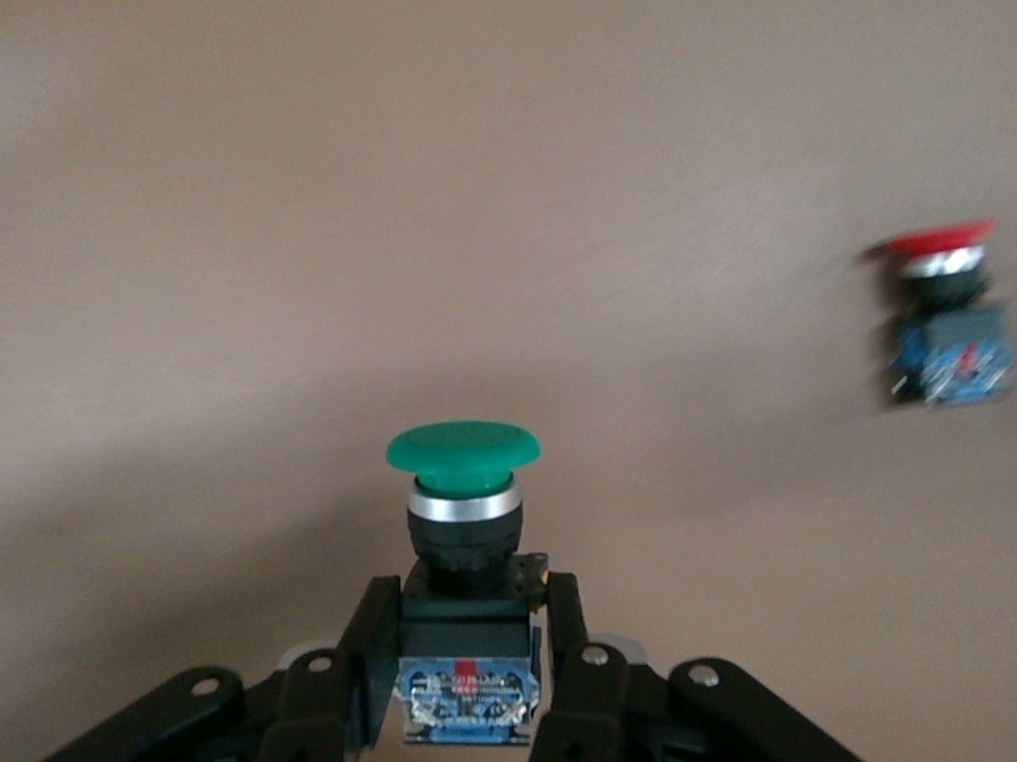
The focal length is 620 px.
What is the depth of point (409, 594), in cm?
14.6
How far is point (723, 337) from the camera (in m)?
0.297
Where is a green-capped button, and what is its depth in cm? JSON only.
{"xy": [461, 459], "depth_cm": 14.0}
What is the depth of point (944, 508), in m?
0.300
